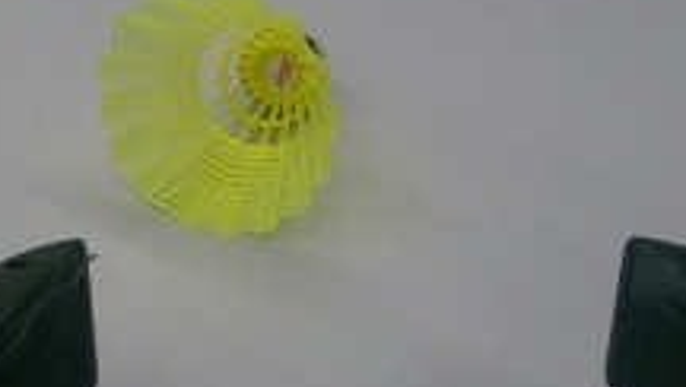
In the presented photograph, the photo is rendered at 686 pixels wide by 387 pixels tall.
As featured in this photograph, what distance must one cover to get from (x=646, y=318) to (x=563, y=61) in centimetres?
20.5

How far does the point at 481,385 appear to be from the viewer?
15.7 cm

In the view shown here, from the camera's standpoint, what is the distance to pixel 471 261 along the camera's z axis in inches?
7.41

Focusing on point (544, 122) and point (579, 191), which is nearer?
point (579, 191)

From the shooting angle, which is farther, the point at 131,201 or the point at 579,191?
the point at 579,191

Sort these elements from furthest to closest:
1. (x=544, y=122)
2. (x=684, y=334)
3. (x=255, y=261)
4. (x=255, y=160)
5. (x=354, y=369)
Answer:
(x=544, y=122)
(x=255, y=160)
(x=255, y=261)
(x=354, y=369)
(x=684, y=334)

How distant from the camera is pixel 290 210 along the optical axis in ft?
0.60

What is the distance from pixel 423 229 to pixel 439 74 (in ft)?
0.28

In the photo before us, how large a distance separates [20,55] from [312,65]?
121 millimetres

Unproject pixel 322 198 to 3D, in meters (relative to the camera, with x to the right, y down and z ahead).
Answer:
(-0.006, 0.002, 0.202)

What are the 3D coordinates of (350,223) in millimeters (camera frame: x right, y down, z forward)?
(2, 9, 195)

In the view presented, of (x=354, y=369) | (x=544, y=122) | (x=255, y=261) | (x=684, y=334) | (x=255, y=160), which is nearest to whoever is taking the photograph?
(x=684, y=334)

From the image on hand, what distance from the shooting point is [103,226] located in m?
0.18

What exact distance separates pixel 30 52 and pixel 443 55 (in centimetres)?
15.5

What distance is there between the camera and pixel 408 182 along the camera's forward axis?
212mm

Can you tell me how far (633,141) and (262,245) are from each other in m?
0.13

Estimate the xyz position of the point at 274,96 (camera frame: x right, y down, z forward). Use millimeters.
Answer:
(-22, -30, 217)

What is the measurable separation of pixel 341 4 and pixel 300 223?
0.454 ft

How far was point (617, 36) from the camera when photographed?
29.7 centimetres

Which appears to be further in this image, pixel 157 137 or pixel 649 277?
pixel 157 137

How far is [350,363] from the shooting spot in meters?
0.16

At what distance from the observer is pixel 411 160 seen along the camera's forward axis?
8.68 inches

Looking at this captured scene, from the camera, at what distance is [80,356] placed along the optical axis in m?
0.08
